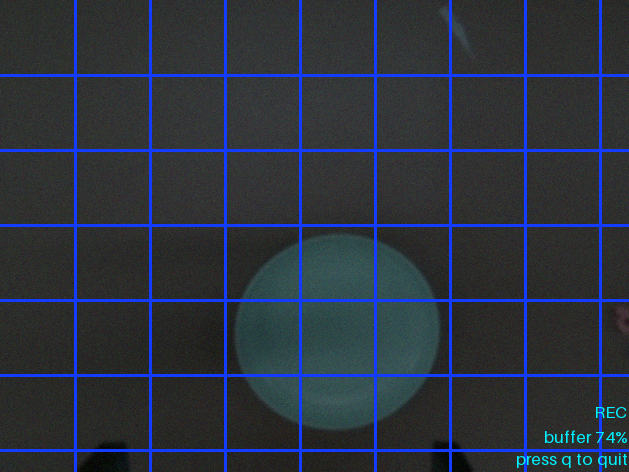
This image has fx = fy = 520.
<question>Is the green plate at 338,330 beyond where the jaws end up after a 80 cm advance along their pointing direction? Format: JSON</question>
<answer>{"answer": false}</answer>
